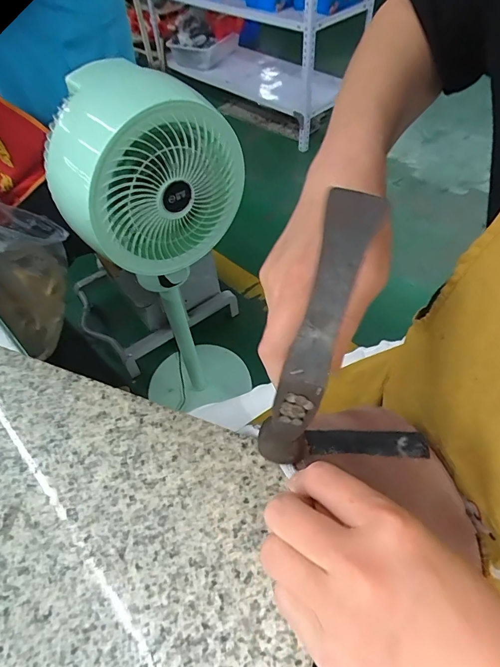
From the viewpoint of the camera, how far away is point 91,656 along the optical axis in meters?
0.19

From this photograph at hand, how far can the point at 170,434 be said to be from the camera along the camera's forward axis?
0.26 meters

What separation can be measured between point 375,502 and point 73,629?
0.16m

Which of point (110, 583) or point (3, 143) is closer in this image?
point (110, 583)

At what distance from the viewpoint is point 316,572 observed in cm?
15.8

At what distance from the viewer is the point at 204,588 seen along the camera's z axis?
0.20 m

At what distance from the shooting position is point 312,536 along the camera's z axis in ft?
0.53

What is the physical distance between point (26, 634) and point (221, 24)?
273.2 centimetres

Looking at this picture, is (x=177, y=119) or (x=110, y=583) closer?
(x=110, y=583)

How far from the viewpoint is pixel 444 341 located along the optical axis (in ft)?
0.75

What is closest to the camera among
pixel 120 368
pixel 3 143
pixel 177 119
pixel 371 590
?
pixel 371 590

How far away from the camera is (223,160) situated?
53.3 cm

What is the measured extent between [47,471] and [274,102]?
9.257 ft

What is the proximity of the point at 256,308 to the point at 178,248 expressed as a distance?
844mm

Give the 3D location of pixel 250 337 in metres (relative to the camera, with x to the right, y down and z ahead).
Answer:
(0.003, 0.013, 1.381)

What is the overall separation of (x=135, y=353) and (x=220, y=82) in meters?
1.96

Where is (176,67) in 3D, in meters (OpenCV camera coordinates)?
(-0.436, -1.586, 2.363)

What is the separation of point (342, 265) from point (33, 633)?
22.9 cm

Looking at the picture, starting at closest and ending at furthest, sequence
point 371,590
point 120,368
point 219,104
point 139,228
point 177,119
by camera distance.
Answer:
point 371,590 → point 177,119 → point 139,228 → point 120,368 → point 219,104

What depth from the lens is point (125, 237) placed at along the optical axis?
1.667 ft

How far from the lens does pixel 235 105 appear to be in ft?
7.82

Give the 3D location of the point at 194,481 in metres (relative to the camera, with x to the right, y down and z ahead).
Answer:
(-0.034, 0.089, 0.238)

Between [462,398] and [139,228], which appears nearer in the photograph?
[462,398]
